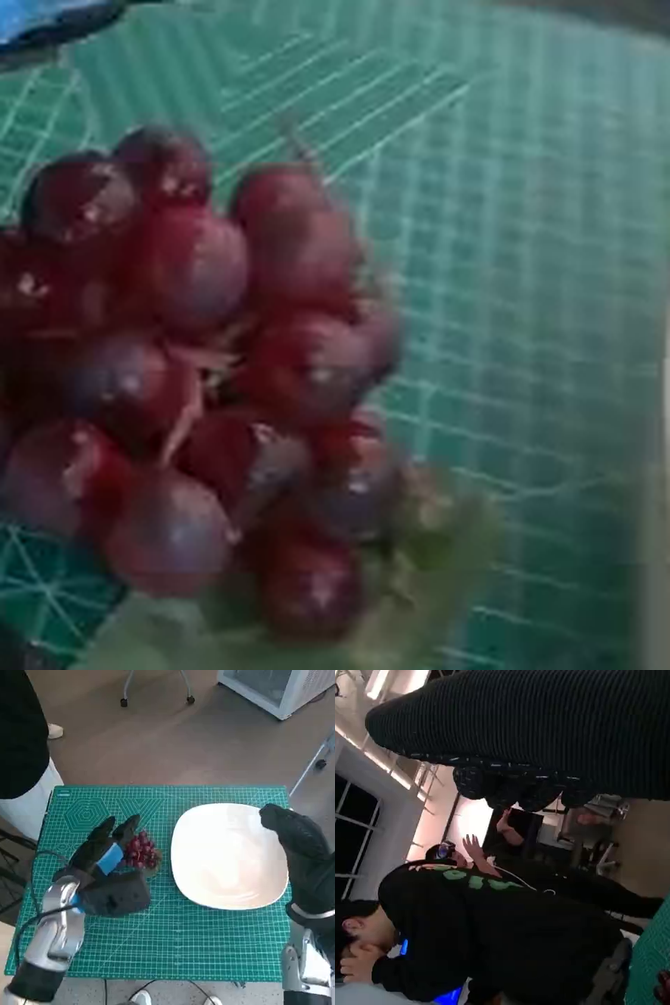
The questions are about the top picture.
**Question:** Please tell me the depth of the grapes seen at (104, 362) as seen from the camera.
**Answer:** 173 mm

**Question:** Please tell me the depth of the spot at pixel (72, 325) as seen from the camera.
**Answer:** 179 mm

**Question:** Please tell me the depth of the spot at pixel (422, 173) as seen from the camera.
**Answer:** 305 mm

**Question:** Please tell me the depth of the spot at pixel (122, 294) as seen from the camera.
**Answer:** 177 mm

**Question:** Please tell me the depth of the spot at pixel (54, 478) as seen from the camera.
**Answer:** 170 mm

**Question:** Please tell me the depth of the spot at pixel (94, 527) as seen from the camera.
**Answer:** 172 mm

